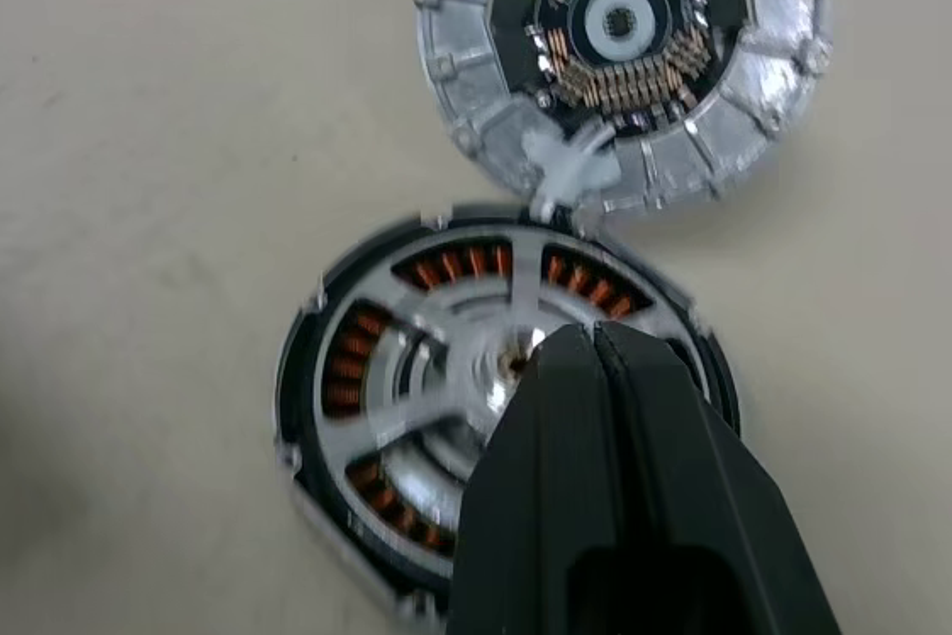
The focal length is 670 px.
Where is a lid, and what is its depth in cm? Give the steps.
Position in the image: (625, 19)
Edge pixels: (420, 40), (828, 40)
Size in pixels = 828 - 420 = 408 px
Real size ≈ 9.4 cm
Depth = focal length * real size / size in pixels = 670 * 9.4 / 408 = 15.4 cm
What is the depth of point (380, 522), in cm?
11.8
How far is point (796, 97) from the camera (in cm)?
15.5
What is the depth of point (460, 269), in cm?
15.0
